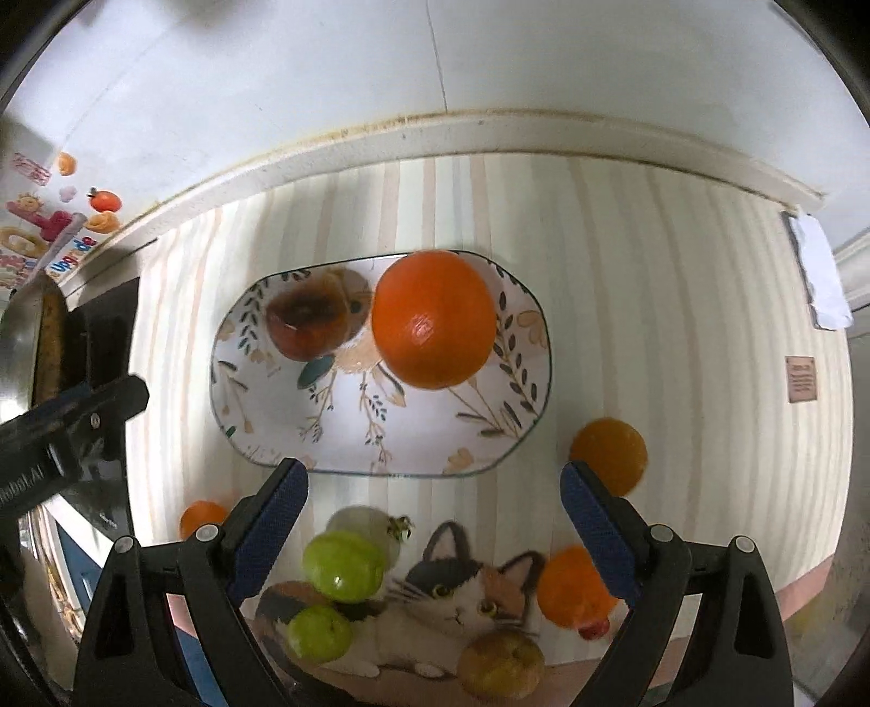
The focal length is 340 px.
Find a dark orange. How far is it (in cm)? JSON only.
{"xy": [433, 310], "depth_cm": 17.4}
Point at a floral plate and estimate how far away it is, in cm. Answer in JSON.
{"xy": [340, 413], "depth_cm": 24.7}
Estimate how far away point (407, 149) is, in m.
0.27
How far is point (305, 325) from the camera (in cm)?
20.3
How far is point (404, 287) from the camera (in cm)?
17.8
